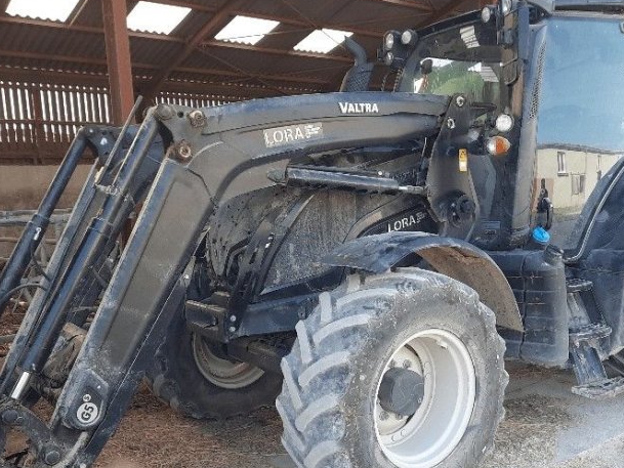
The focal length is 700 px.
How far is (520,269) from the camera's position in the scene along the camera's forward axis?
12.5 ft

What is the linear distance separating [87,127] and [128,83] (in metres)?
3.92

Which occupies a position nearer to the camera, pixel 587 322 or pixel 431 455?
pixel 431 455

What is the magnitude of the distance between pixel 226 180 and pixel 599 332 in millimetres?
2281

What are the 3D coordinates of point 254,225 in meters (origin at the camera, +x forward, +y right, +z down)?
(3.77, -0.31, -0.04)

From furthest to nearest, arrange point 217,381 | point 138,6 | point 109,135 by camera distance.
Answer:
point 138,6 → point 217,381 → point 109,135

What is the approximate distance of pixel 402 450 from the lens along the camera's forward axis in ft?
10.5

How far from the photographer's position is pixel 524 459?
3.57 m

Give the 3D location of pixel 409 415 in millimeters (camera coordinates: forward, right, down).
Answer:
(3163, 443, 825)

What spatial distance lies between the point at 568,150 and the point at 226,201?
2230 millimetres

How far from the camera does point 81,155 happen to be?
364 centimetres

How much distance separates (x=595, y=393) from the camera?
3.65 metres

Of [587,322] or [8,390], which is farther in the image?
[587,322]

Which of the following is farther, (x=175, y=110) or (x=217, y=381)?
(x=217, y=381)

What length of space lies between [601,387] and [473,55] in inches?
81.3

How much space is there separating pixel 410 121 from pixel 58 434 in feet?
7.61

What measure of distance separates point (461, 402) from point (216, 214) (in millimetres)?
1477

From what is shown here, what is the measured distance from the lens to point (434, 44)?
4.59 metres

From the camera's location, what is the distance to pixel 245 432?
4.22 m

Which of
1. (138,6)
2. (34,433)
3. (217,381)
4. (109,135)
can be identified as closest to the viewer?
(34,433)

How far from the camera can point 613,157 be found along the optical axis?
4399 mm

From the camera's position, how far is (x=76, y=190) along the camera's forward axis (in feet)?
49.2

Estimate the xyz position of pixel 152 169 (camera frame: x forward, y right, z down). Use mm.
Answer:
(3063, -698, -283)
